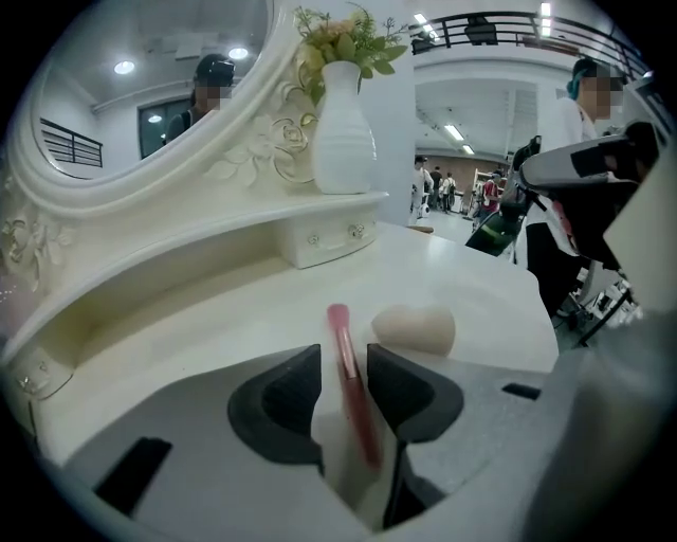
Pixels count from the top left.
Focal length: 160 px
Q1. Give the range difference of the spot at (467,177) relative to the spot at (355,292). [cm]
A1. 332.0

Q2. Find the brush handle. Give the pixel, then the depth in cm. Answer 'null' if you can't see it.
A2. (344,355), 10.6 cm

Q3. How far is it from the spot at (425,211) over to the spot at (475,252)? [cm]
A3. 449.0

